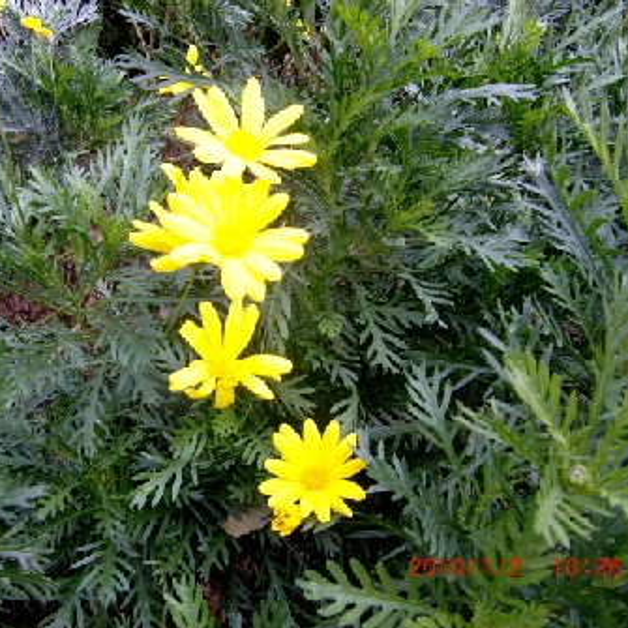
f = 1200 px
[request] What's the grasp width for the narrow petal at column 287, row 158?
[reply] 0.008 meters
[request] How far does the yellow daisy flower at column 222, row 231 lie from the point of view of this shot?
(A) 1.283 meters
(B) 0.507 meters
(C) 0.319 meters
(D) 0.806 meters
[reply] B
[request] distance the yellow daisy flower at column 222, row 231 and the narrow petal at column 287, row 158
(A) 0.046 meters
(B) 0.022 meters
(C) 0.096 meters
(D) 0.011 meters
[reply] A
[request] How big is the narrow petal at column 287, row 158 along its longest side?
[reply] 0.025 meters
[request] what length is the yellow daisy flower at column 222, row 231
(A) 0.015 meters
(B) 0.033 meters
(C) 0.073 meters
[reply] C
